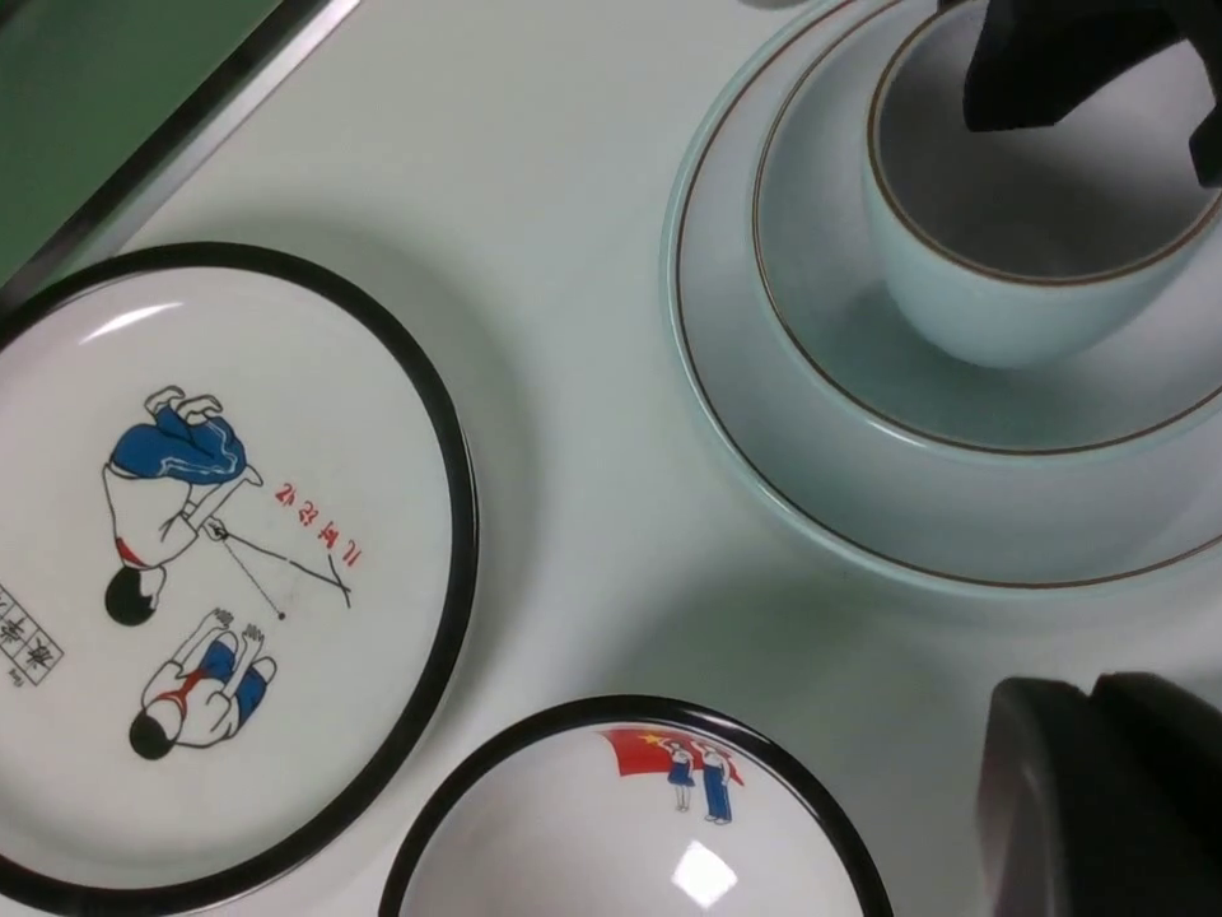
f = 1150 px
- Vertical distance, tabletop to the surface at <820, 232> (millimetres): 25
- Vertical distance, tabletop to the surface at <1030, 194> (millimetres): 19
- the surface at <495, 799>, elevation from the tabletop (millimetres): 44
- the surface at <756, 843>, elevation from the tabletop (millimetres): 21
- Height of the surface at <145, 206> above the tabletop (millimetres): 0
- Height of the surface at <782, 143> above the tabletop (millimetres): 42
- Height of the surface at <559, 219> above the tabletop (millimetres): 0
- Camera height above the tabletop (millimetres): 316
